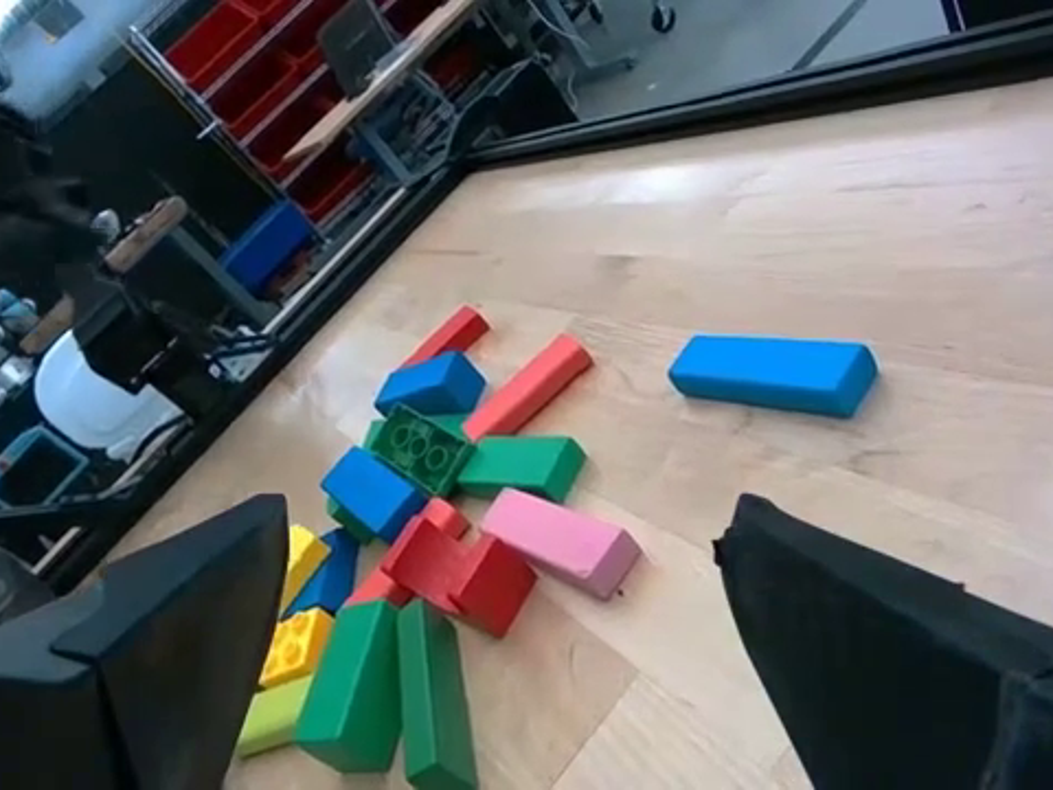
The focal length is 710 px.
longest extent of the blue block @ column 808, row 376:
7.4 centimetres
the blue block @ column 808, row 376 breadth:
2.7 centimetres
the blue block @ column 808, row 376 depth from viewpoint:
25.1 centimetres
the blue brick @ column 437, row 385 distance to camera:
40.5 centimetres
